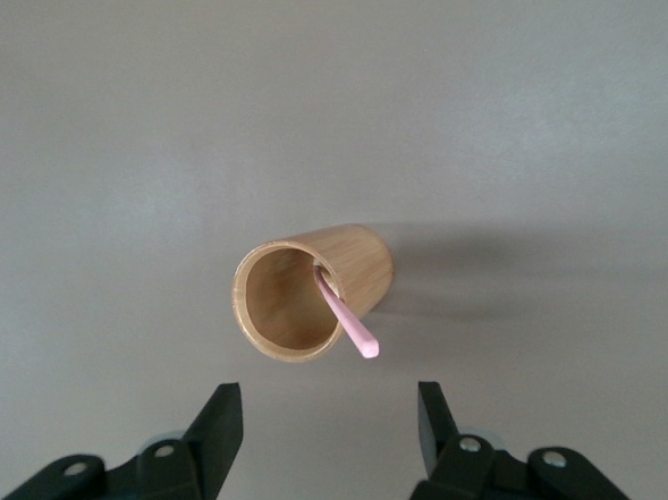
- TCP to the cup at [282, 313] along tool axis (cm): 19
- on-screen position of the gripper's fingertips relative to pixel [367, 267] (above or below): below
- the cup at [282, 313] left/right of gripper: left
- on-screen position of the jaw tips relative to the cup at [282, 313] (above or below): below
